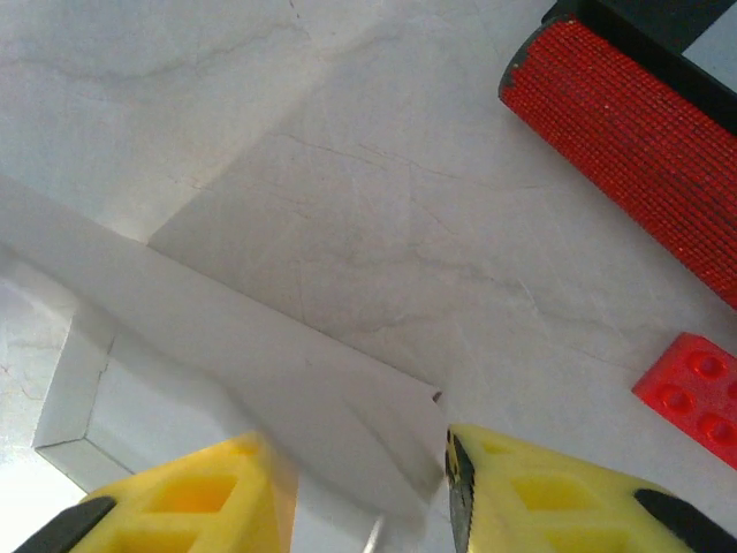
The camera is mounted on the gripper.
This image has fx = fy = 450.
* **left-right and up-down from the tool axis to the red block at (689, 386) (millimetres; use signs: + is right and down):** [115, 33]
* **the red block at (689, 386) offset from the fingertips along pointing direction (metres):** 0.060
